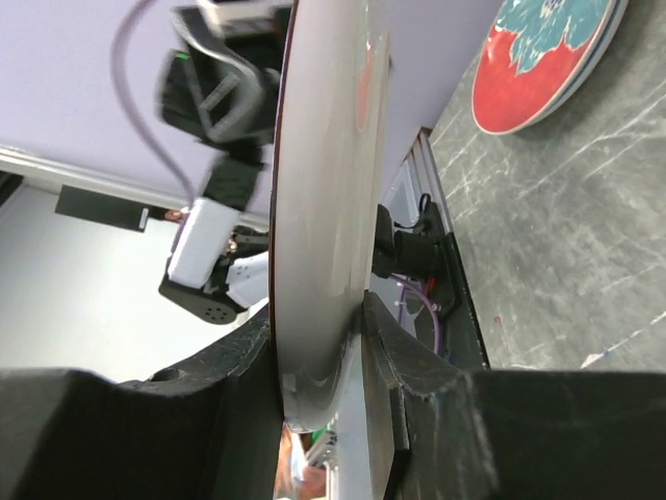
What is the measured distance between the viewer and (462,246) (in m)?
0.54

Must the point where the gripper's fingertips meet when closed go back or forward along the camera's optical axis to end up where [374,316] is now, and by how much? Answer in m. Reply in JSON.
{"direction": "back", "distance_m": 0.038}

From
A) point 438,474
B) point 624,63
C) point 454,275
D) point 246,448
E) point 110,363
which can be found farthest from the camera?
point 110,363

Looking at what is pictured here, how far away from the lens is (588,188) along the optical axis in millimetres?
354

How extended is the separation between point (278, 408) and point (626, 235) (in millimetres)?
310

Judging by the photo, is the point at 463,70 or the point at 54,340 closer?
the point at 463,70

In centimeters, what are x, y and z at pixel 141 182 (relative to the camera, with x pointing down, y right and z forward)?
(-14.1, -43.2, 87.9)

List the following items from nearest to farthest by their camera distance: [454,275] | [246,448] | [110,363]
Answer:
[246,448] → [454,275] → [110,363]

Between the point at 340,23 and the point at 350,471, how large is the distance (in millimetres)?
800

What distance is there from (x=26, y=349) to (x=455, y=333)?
2619mm

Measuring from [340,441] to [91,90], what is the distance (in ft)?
2.68

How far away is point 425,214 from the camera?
2.136ft

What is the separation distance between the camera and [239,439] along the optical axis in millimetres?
72

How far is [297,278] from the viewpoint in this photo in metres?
0.09

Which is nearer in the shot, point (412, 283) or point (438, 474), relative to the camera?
point (438, 474)

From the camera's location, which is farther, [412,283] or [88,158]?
[88,158]

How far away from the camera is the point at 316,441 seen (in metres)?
0.89

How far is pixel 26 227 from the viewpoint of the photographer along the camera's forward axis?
2.63 meters

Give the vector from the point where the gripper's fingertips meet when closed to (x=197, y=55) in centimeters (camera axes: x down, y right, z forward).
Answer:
(-16.3, -10.3, 15.6)

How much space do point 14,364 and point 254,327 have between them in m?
2.80

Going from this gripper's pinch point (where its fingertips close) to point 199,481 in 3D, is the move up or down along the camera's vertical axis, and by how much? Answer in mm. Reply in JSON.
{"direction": "down", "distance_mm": 17}

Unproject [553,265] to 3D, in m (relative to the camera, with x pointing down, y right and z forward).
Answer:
(0.016, 0.196, 0.375)

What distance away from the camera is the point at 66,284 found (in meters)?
2.48

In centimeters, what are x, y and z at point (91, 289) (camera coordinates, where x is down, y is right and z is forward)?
(25.4, -154.3, 250.2)

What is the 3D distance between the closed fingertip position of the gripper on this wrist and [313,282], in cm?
5.8

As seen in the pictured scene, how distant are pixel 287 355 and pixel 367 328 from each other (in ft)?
0.07

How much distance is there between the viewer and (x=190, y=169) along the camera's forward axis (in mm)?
849
